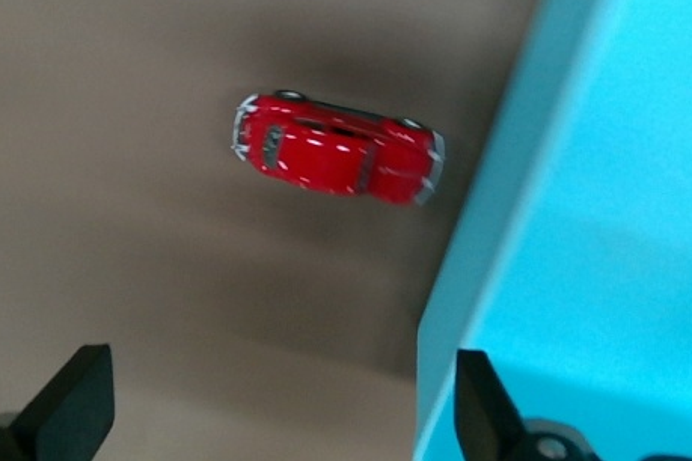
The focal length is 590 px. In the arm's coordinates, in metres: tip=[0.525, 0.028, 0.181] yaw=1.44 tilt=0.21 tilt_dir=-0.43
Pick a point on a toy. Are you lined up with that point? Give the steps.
Toy: at (315, 145)
Where the gripper would land: (321, 180)
Offset right in the image ≈ -0.002 m
Offset up in the image ≈ 0.018 m
Image right, in the arm's axes = (cos(yaw), sin(yaw)) = (cos(1.44), sin(1.44)) = (0.130, 0.991)
Image up, in the arm's axes = (-sin(yaw), cos(yaw)) = (-0.991, 0.130)
Move = offset right × image right + offset up × image up = -0.002 × (0.130, 0.991) + 0.018 × (-0.991, 0.130) = (-0.018, 0.000) m
Goal = tip + move = (0.525, 0.028) + (-0.018, 0.000) = (0.507, 0.028) m
Length of the move = √((-0.018)² + 0.000²) = 0.018 m
Lined up (within 0.02 m)? 0.018 < 0.02, so yes
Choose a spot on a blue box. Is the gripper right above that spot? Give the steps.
Blue box: at (623, 268)
Where the gripper would land: (321, 180)
Offset right in the image ≈ 0.181 m
Offset up in the image ≈ -0.072 m
Image right, in the arm's axes = (cos(yaw), sin(yaw)) = (cos(1.44), sin(1.44)) = (0.130, 0.991)
Image up, in the arm's axes = (-sin(yaw), cos(yaw)) = (-0.991, 0.130)
Move = offset right × image right + offset up × image up = 0.181 × (0.130, 0.991) + (-0.072) × (-0.991, 0.130) = (0.095, 0.170) m
Goal = tip + move = (0.525, 0.028) + (0.095, 0.170) = (0.620, 0.198) m
Length of the move = √(0.095² + 0.170²) = 0.195 m
Lined up (within 0.02 m)? 0.195 ≥ 0.02, so no
